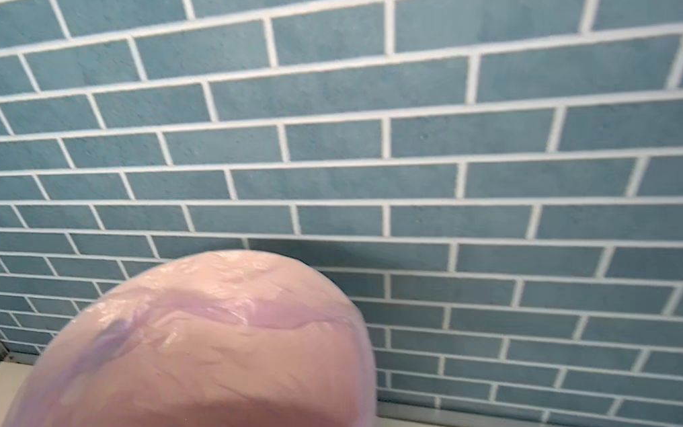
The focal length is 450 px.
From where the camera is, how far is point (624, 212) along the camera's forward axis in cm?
42.7

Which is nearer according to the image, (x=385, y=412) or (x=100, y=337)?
(x=100, y=337)

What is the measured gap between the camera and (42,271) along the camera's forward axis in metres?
0.596

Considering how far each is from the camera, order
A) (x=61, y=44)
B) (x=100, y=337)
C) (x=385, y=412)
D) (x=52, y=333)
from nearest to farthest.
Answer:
(x=100, y=337) → (x=61, y=44) → (x=385, y=412) → (x=52, y=333)

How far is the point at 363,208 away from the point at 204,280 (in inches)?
6.55

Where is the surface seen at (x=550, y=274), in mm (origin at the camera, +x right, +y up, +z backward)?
(191, -58, -471)

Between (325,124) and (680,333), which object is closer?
(325,124)

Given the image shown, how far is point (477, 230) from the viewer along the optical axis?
455 millimetres

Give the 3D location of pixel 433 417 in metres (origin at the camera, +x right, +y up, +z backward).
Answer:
(0.118, -0.253, -0.602)

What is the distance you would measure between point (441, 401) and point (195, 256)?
0.391m

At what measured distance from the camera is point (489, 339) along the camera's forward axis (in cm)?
53.4

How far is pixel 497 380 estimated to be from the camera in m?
0.569

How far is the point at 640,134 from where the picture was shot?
15.37 inches

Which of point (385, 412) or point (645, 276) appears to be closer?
point (645, 276)

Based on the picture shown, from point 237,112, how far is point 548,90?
0.244m

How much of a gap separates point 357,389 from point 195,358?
24.7 centimetres

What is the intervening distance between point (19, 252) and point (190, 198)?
0.318 m

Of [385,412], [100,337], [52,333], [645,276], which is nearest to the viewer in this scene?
[100,337]

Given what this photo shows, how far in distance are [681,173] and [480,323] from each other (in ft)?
0.686

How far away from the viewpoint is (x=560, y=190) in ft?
1.385

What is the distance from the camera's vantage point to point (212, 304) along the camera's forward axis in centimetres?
42.2

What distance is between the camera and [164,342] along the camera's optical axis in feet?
1.388

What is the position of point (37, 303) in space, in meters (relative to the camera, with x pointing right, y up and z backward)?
(-0.485, -0.133, -0.642)
